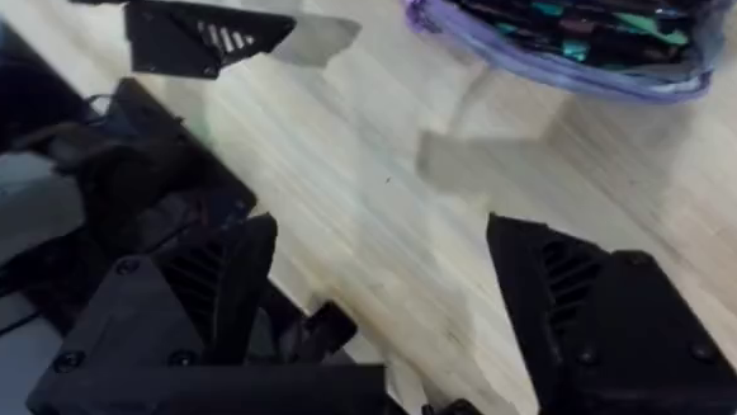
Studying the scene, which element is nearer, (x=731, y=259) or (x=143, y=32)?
(x=143, y=32)

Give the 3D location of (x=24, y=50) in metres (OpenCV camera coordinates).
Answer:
(-0.411, -0.189, 0.557)

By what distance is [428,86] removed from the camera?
0.40 m

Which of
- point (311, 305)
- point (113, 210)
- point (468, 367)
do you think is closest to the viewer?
point (113, 210)

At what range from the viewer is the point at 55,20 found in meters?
0.53

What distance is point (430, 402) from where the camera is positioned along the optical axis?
509 mm

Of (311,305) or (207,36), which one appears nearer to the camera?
(207,36)

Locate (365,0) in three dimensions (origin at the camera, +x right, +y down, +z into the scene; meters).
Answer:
(-0.002, -0.177, 0.392)

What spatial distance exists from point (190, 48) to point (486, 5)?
0.20m

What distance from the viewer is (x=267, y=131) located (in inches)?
18.54

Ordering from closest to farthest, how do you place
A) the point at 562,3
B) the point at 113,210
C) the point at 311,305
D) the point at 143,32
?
the point at 143,32 < the point at 562,3 < the point at 113,210 < the point at 311,305

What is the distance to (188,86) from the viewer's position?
1.604 feet

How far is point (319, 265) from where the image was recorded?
1.649ft

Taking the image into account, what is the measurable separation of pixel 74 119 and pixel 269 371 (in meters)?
0.59

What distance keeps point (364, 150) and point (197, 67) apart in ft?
0.59

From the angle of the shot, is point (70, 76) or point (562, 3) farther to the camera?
point (70, 76)

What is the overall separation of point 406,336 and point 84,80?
466 mm

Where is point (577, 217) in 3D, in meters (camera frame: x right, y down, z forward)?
(0.176, 0.008, 0.387)

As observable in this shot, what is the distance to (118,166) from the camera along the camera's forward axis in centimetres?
41.5

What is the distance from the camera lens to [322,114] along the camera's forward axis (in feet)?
1.45

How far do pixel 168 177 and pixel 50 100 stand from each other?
230mm

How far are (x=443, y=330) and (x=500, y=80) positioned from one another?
251 millimetres

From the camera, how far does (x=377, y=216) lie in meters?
0.46
